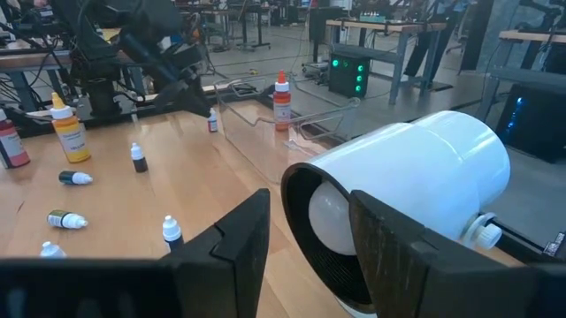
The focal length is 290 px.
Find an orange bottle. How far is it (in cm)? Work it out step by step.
Position in the image: (69, 132)
Opposite edges: (53, 93), (82, 161)
Span in pixels = sqrt((82 - 53)^2 + (161 - 93)^2) = 74 px
Real span ≈ 11.7 cm
Distance = focal length * real span / span in pixels = 290 * 11.7 / 74 = 45.9 cm
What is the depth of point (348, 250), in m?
0.19
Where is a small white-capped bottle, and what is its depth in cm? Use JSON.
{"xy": [54, 248], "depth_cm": 26.0}
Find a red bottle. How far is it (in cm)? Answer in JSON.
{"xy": [14, 158], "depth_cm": 46.9}
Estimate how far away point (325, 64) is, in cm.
376.0
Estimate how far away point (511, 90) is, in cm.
248.9
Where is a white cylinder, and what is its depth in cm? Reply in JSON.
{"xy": [429, 164], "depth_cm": 17.9}
